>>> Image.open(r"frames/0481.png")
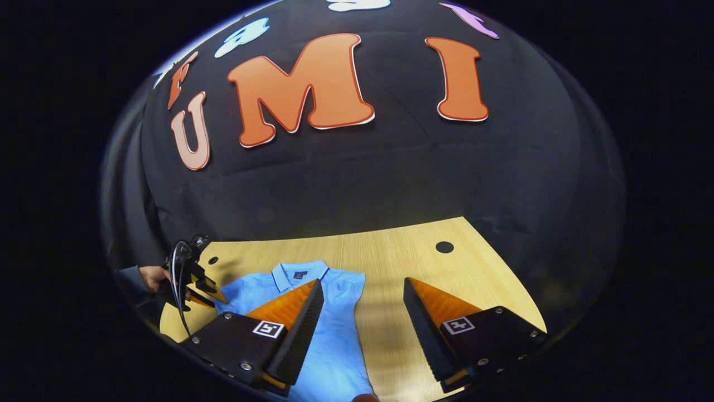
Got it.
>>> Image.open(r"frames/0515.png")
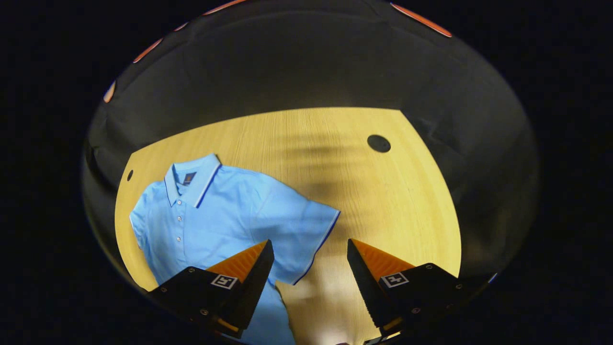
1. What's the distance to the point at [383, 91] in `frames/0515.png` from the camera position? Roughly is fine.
Approx. 27 centimeters
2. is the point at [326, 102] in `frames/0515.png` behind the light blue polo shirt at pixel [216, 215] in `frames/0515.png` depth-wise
Yes
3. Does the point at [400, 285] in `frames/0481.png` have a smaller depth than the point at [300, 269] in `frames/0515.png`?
No
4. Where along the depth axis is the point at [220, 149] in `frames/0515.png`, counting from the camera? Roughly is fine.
Approx. 29 centimeters
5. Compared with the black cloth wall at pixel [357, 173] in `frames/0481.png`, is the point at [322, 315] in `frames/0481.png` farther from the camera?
No
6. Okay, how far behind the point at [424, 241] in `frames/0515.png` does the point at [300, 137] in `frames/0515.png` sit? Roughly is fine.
Approx. 11 centimeters
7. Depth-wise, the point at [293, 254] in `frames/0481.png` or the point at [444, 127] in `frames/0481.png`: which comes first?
The point at [444, 127] in `frames/0481.png`
